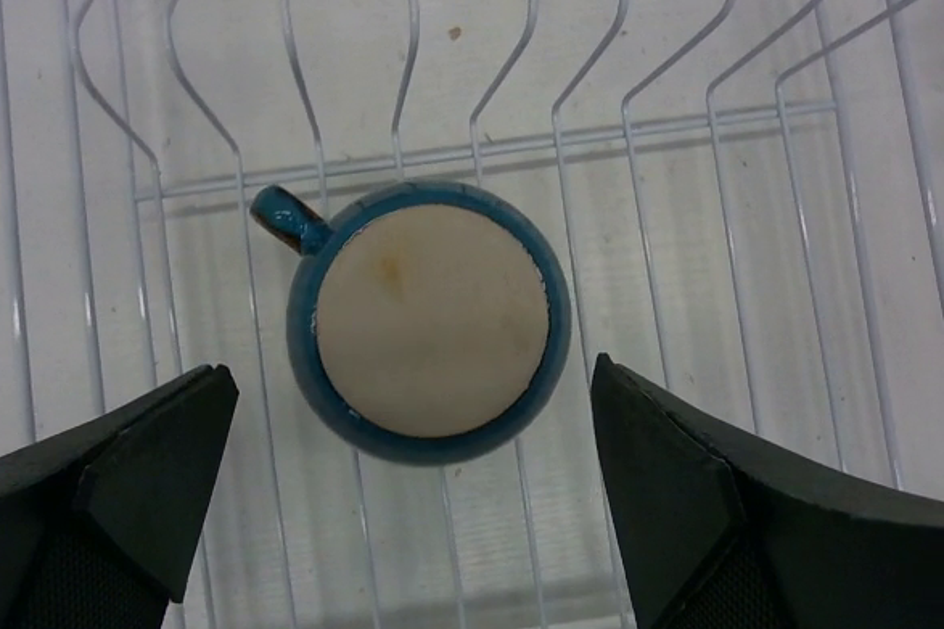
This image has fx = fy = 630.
Q1. versus the navy cup at (426, 330), is the tine at (404, 79) farther or closer in camera depth?
A1. farther

Q2. Direction in the image for moving the navy cup at (426, 330) to the tine at (404, 79)? Answer up or down.
A2. up

